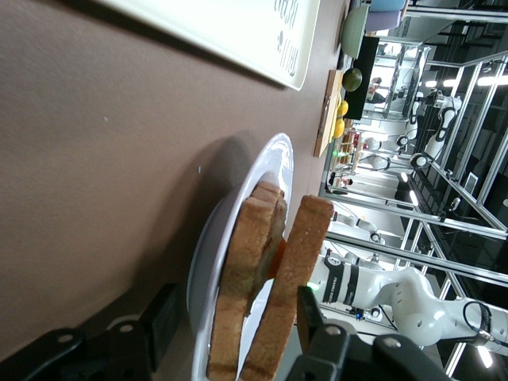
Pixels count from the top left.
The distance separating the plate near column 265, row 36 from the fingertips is 0.204 m.
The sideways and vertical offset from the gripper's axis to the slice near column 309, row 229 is 0.040 m to the right and 0.041 m up.
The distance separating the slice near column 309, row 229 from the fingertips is 0.059 m.
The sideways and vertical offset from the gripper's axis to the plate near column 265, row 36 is 0.017 m to the right and 0.180 m up.
